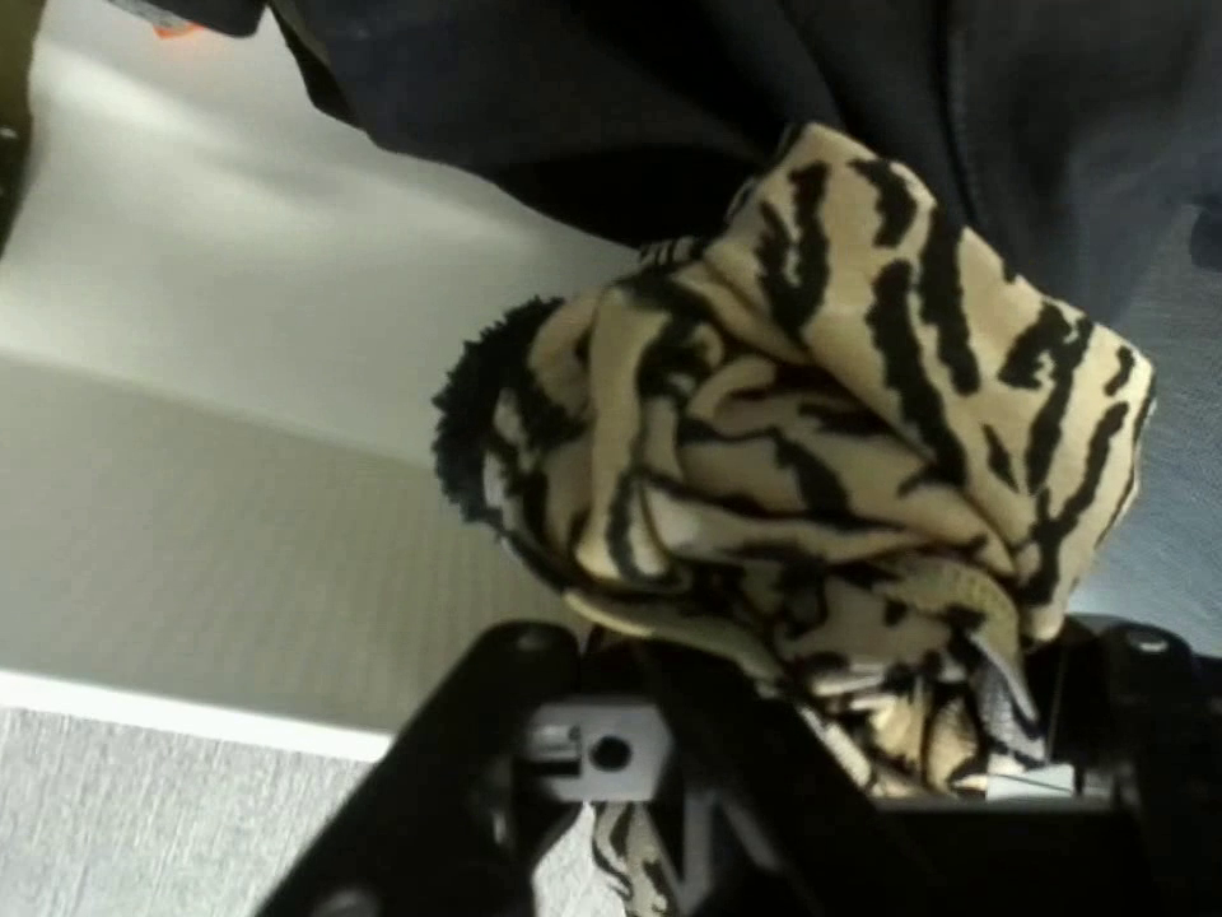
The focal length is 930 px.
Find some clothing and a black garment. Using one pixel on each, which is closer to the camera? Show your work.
Clothing: pixel (792, 443), depth ≈ 10.9 cm
Black garment: pixel (1081, 116), depth ≈ 14.6 cm
Depths: 10.9 < 14.6
Answer: clothing
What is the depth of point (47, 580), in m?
0.237
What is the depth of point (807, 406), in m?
0.111
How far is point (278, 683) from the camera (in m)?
0.232
